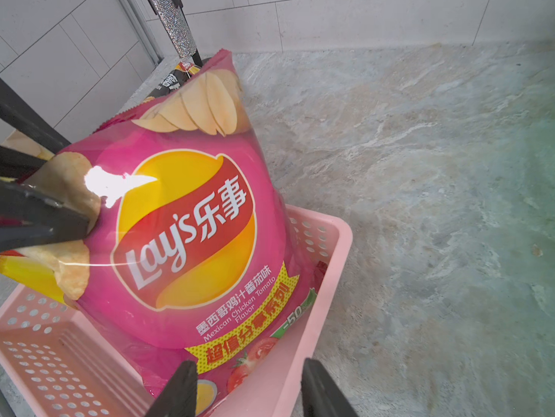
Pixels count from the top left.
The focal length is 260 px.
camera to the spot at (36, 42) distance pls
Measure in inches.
Approximately 19.6 inches.
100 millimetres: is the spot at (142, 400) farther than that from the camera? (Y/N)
Y
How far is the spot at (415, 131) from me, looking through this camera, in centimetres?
Roughly 37.1 centimetres.
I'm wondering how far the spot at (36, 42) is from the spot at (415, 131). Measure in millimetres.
Approximately 732 millimetres.
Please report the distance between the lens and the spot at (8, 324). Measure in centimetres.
Approximately 26.9 centimetres.
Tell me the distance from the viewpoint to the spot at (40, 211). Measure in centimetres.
10.2 centimetres, roughly.
